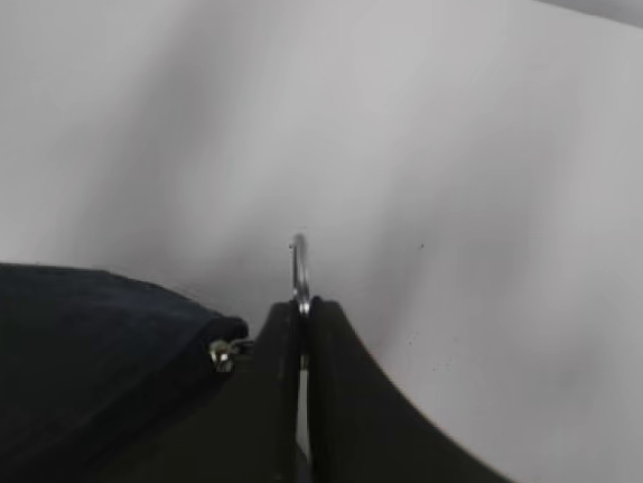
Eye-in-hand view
- Tell me if point <84, 55> is beyond 500 mm from the camera.
1. Yes
2. No
- 2
- What's the distance from my viewpoint to point <373, 115>?
1. 660 mm
2. 1015 mm
3. 279 mm
4. 429 mm
- 3
- Pick the nearer of point <126, 67> and point <508, 374>.
1. point <508, 374>
2. point <126, 67>
- 1
- Is point <594, 392> or is point <575, 43> the farther one from the camera?
1. point <594, 392>
2. point <575, 43>
- 2
- what is distance of point <632, 342> to the camera
1. 239 mm
2. 627 mm
3. 387 mm
4. 1014 mm
- 1
